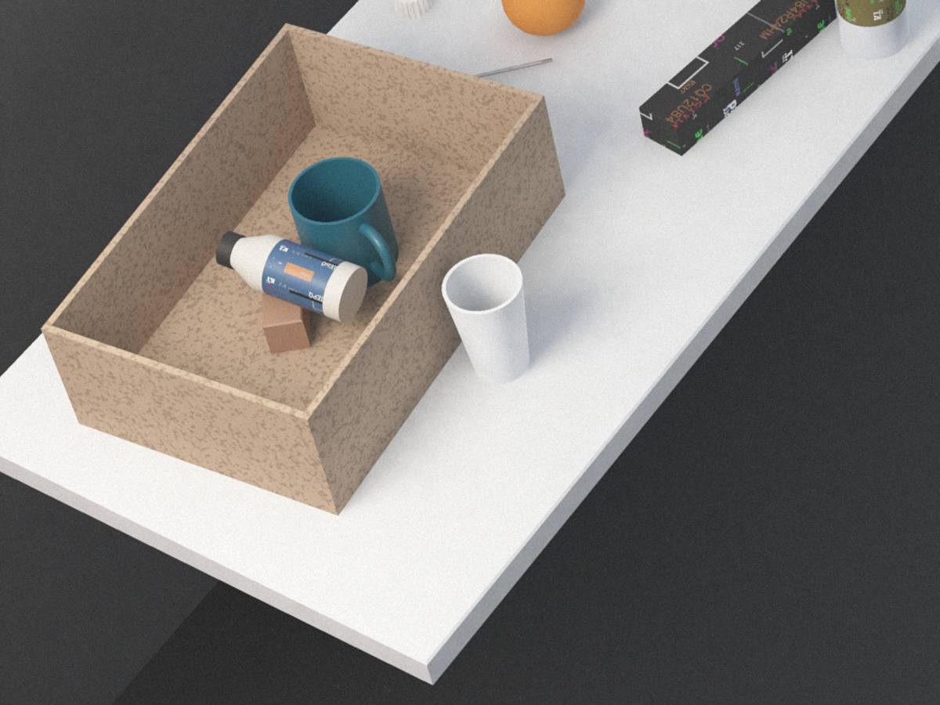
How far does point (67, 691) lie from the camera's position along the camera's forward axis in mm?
3447

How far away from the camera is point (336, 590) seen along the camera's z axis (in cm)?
264.8

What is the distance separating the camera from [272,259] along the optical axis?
278.3 cm

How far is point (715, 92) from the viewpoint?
2.89m

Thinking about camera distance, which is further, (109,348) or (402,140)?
(402,140)

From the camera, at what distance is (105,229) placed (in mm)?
3226

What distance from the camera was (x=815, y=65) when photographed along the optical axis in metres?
2.94

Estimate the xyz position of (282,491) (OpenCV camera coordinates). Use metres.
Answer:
(-0.151, 0.112, 2.716)

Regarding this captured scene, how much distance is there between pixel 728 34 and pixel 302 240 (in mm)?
422

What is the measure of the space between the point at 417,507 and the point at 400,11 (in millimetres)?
583

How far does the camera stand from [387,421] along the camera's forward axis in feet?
8.94

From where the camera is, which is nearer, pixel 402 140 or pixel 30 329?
pixel 402 140

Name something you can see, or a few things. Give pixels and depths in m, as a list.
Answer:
- cup (489, 315): 2.686 m
- bottle (295, 273): 2.774 m

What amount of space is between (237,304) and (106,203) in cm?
38.7

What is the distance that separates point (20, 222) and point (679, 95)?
0.64m

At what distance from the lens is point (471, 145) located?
9.514 ft

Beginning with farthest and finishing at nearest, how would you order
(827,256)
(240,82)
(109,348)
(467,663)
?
(827,256) → (467,663) → (240,82) → (109,348)

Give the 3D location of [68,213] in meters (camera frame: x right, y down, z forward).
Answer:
(-0.378, -0.131, 3.170)
